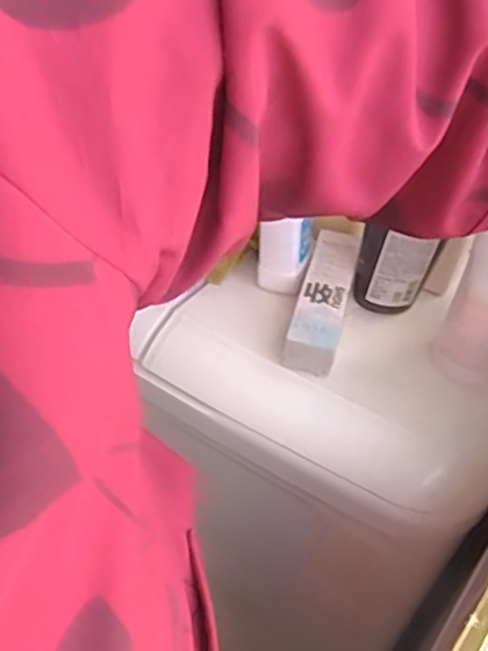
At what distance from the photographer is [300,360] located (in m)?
0.599

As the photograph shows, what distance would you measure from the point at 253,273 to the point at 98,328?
537 millimetres

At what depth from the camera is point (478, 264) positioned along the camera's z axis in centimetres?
53.0

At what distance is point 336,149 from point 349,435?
0.380 m

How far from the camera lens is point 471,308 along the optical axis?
0.558 meters

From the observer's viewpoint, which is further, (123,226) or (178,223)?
(178,223)

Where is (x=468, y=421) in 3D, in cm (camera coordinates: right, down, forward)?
(20.2, 8.9, 58.6)

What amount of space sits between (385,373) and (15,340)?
0.502 meters

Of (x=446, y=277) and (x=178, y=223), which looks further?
(x=446, y=277)

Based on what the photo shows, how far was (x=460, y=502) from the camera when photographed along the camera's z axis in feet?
1.796

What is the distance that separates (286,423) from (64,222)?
0.454 m

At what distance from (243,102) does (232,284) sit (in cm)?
50.1

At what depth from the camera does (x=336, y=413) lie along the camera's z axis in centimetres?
58.9

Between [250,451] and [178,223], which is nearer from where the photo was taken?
[178,223]

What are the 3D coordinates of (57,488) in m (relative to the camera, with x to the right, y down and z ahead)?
(-0.047, 0.042, 0.163)

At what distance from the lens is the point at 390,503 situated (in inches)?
21.68

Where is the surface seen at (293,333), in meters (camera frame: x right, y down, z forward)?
(0.044, 0.011, 0.596)

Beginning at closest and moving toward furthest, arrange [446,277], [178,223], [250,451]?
[178,223], [250,451], [446,277]

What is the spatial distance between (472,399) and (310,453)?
157 millimetres

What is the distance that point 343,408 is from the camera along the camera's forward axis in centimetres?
58.8

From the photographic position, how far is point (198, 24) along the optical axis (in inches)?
7.67

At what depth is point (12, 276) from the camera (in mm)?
157

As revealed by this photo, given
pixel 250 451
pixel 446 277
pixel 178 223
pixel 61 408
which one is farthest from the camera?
pixel 446 277
